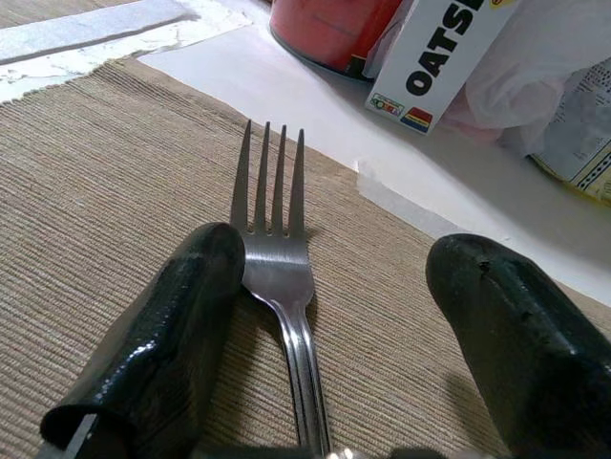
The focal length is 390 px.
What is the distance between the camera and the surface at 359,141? 20.5 centimeters.
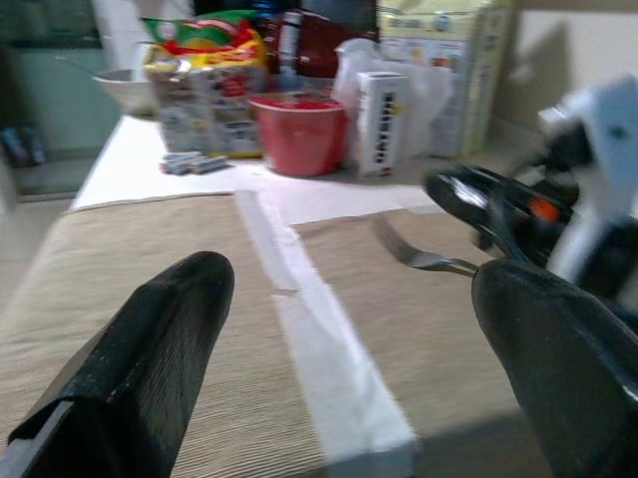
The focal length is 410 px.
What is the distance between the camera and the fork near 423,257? 33.4 centimeters.
